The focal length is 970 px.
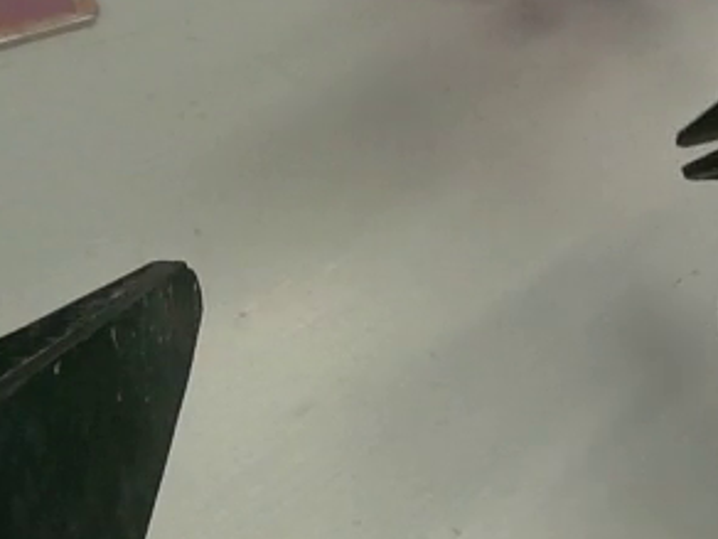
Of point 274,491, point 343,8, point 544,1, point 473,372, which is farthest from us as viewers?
point 544,1

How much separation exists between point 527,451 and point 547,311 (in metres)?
0.07

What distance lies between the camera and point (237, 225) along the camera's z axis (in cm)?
40.7

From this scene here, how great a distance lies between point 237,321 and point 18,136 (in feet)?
0.36

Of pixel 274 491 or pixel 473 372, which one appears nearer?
pixel 274 491

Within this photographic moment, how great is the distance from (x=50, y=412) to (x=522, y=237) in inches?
14.06

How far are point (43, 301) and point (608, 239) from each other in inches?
10.03

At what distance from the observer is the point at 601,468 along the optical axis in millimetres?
422

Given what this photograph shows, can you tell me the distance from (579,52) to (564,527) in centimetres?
24.4

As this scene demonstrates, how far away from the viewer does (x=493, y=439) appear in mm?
410

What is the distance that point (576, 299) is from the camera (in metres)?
0.45

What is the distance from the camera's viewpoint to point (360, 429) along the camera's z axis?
0.40 meters

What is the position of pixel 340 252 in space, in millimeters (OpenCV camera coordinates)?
(-7, -8, 417)

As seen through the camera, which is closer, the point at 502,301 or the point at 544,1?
the point at 502,301

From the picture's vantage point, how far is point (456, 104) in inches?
18.22

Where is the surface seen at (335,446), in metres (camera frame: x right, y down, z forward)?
(-0.008, 0.068, 0.390)

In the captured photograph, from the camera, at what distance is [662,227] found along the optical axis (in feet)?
1.57

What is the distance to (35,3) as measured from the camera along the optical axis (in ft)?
1.34

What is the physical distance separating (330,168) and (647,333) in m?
0.17

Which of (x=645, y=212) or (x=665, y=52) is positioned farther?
(x=665, y=52)

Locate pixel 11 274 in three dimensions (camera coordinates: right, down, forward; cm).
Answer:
(-12.6, 0.1, 37.4)

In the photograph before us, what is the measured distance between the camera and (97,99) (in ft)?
1.33

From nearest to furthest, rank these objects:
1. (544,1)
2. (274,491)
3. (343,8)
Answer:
(274,491) → (343,8) → (544,1)
